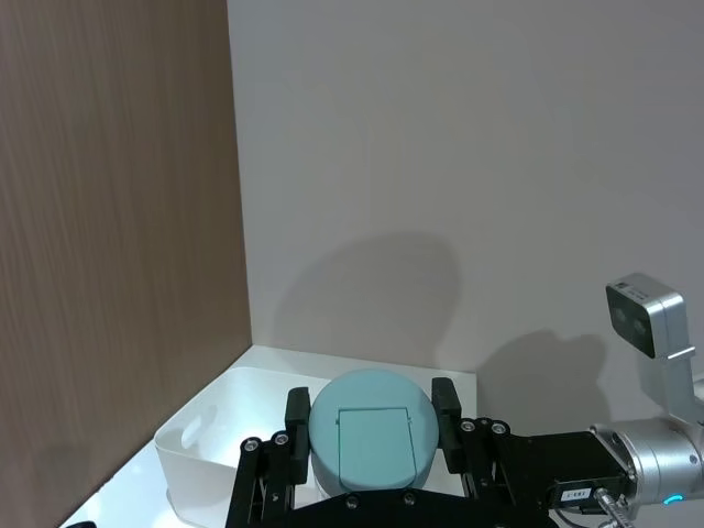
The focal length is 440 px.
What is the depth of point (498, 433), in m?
0.152
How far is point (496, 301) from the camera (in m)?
0.807
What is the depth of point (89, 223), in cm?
54.0
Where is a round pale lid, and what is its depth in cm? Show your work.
Position in the image: (371, 435)
Edges: (310, 436), (437, 424)
Apparent size = √((437 - 310)² + (436 - 424)²) = 128 px
Real size ≈ 4.8 cm
Depth = focal length × real size / apparent size = 440 × 4.8 / 128 = 16.5 cm
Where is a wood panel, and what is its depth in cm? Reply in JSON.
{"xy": [111, 220], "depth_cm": 57.1}
